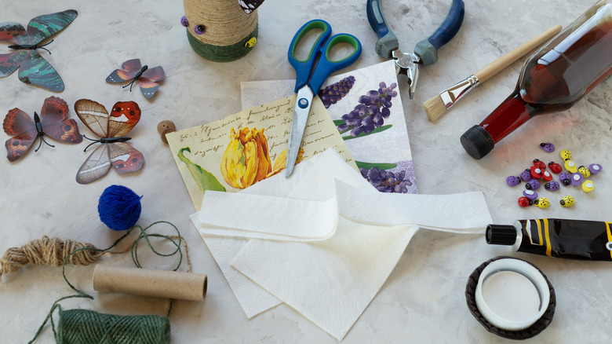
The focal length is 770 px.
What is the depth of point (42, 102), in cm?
80.2
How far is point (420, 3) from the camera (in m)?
0.881
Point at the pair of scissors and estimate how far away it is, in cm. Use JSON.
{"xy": [313, 77], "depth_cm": 81.1}
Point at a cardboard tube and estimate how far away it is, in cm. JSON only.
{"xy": [150, 283], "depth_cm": 68.3}
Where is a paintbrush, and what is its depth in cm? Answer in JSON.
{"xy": [482, 76], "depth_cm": 81.6}
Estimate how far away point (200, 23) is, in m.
0.782
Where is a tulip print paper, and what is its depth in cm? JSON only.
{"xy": [248, 147], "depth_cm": 78.3}
